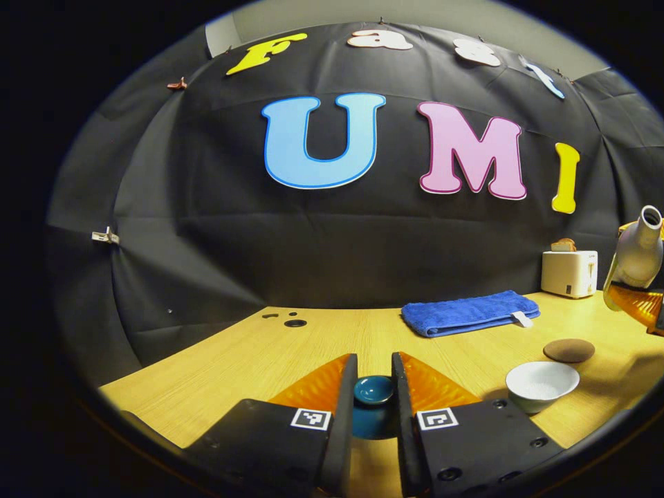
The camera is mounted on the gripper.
<question>How far away does pixel (328, 124) sit from the point where this was shot? Measure in centimetres. Round it.</question>
<answer>approximately 50 cm</answer>
<question>Where along the depth axis is pixel (336, 277), counting from the camera? Measure in centimetres. Round it.</question>
<answer>approximately 61 cm</answer>
<question>From this vantage point, how far off is pixel (475, 239)? Measure in centimetres. Round it.</question>
<answer>approximately 54 cm</answer>
<question>In this picture, how far from the camera is pixel (196, 315)? Measure in centimetres. Round it.</question>
<answer>approximately 61 cm</answer>
<question>From where this photo was taken, how far away is pixel (432, 221)? Measure in centimetres. Round it.</question>
<answer>approximately 54 cm</answer>
<question>Taking depth into account, what's the distance between pixel (328, 124) and pixel (432, 221)? Measure in centimetres. Round it.</question>
<answer>approximately 41 cm</answer>
<question>What distance separates pixel (244, 107) from the camera? Measure in centimetres. Round it.</question>
<answer>approximately 51 cm</answer>
<question>From where this photo was taken, how far away is pixel (474, 128)? Measure in centimetres. Round it.</question>
<answer>approximately 45 cm</answer>
